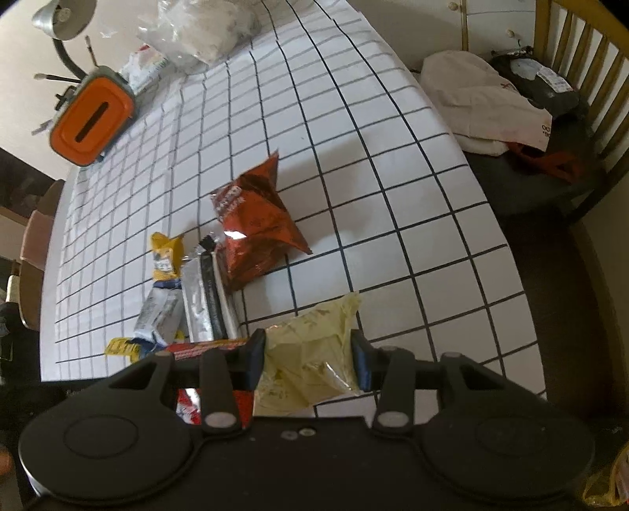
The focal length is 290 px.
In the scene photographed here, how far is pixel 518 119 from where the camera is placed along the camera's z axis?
0.440 metres

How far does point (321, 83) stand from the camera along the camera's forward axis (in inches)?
11.81

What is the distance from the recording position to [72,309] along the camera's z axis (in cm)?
37.5

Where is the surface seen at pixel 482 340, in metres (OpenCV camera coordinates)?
(0.123, 0.052, 0.174)

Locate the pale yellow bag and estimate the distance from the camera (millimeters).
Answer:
(311, 354), 124 millimeters

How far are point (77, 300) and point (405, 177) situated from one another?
506 mm

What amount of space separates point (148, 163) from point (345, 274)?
14.30 inches

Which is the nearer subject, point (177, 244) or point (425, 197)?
point (425, 197)

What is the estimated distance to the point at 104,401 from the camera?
0.174 ft

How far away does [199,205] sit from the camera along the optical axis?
310 millimetres

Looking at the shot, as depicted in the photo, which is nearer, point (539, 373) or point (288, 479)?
point (288, 479)

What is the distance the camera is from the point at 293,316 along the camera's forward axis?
0.233 metres

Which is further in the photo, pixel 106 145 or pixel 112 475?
pixel 106 145

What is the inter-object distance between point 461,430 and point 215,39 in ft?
1.845

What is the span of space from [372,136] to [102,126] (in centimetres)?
52.3

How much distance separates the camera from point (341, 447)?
0.162ft

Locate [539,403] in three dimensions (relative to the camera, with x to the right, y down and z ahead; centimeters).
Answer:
(5.8, 3.4, 5.0)

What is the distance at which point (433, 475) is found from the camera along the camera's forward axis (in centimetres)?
3.9
